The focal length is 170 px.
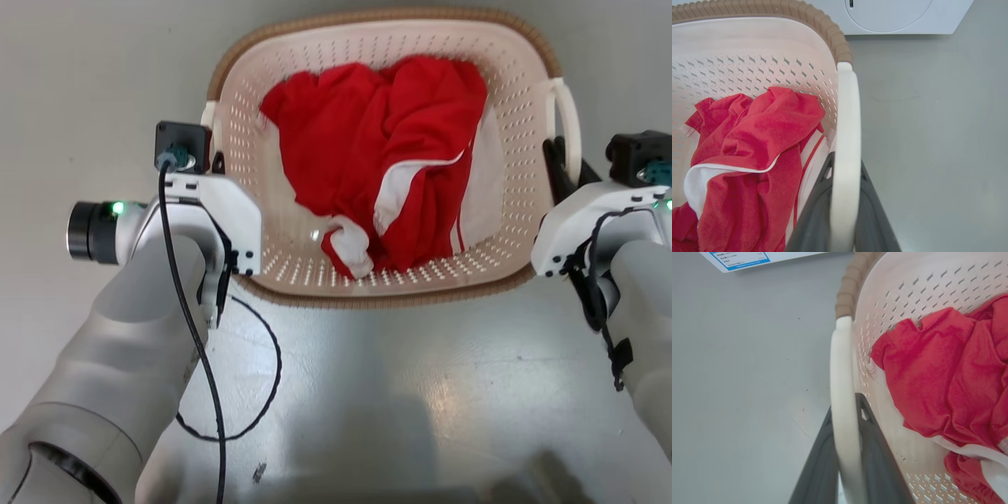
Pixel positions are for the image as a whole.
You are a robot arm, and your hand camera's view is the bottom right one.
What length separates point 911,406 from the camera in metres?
0.181

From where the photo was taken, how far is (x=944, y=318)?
0.187 m

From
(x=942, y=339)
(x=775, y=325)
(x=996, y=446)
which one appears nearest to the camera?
(x=996, y=446)

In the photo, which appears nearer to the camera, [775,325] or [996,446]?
[996,446]

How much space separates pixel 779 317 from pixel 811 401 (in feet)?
0.426

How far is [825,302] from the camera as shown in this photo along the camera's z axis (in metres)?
0.237

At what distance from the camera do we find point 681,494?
9.56 inches

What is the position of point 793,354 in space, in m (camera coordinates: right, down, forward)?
(-0.065, -0.033, 0.246)

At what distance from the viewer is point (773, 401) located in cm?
24.1

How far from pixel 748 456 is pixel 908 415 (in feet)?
0.709

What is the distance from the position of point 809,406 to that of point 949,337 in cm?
19.1

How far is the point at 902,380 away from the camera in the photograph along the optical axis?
18.9 centimetres

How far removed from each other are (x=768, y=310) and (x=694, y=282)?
123 millimetres

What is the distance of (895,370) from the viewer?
0.194 meters

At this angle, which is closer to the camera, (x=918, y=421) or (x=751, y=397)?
(x=918, y=421)

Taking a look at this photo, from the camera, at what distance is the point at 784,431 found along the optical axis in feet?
0.766

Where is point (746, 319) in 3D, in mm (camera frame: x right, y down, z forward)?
(-137, -86, 263)

